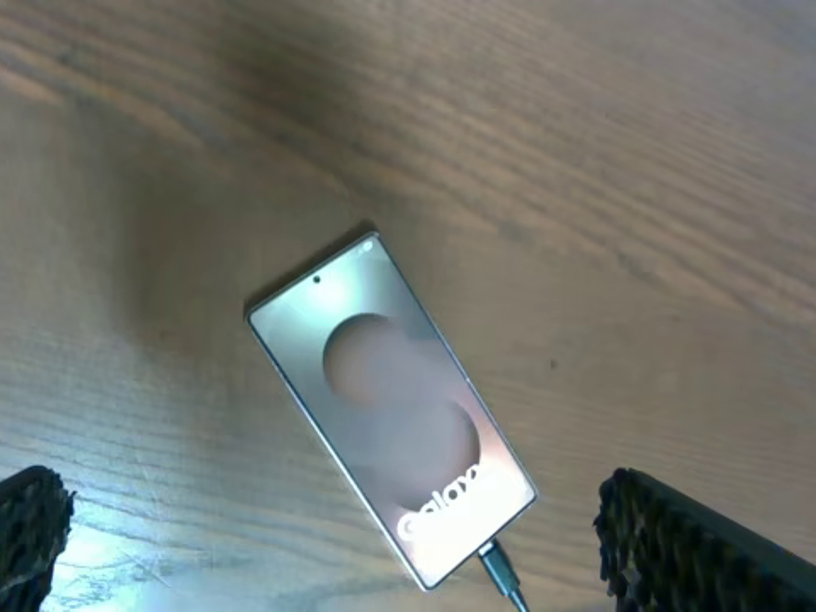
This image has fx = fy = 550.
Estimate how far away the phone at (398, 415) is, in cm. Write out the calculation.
Physical size ≈ 16.1 cm
Endpoints: (306, 270), (482, 545)
Size in the image = √((482 − 306)² + (545 − 270)²) = 326 px
Distance from the camera = focal length × physical size / size in the image = 550 × 16.1 / 326 = 27.2 cm
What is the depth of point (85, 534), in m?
0.233
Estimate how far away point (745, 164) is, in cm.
36.0
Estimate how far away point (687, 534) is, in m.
0.075
